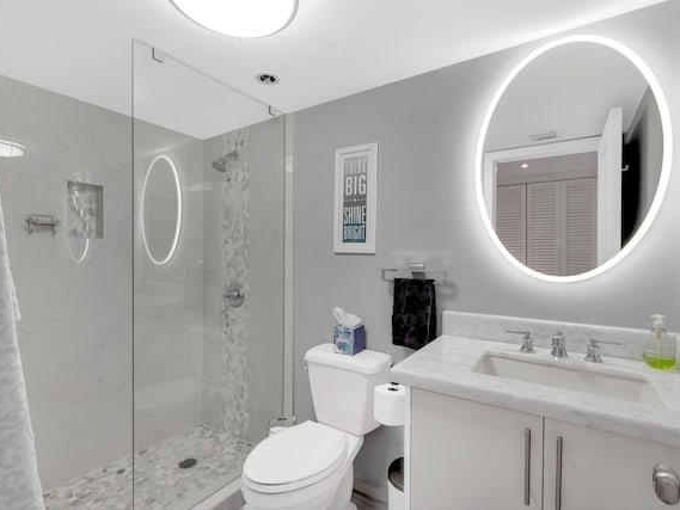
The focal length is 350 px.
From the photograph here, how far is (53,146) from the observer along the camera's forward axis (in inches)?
75.5

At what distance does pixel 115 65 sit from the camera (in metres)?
1.71

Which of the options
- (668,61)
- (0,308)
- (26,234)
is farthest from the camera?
(26,234)

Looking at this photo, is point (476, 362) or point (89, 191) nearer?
point (476, 362)

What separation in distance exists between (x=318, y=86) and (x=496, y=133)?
94cm

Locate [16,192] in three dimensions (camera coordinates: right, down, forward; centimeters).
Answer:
(-166, -32, 179)

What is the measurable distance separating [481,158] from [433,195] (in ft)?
0.87

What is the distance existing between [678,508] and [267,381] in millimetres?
1861

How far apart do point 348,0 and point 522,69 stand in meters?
0.82

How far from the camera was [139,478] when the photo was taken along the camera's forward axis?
1.71 m

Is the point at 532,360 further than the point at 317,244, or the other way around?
the point at 317,244

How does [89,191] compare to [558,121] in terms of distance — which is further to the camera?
[89,191]

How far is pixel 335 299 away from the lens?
202cm

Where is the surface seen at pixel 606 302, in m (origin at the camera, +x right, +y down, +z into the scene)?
(1.03, 0.19, 1.38)

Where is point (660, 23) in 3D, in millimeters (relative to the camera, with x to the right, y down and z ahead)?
(1177, -852, 1305)

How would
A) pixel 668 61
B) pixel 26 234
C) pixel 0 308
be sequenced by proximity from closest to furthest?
pixel 0 308, pixel 668 61, pixel 26 234

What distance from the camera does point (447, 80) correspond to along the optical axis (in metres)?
1.70

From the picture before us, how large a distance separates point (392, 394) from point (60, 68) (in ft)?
7.26

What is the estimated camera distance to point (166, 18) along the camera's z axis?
1.37 m

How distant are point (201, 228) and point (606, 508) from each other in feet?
6.60

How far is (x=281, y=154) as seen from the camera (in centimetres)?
223

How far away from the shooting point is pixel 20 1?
4.20 ft

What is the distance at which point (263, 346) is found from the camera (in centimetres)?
219
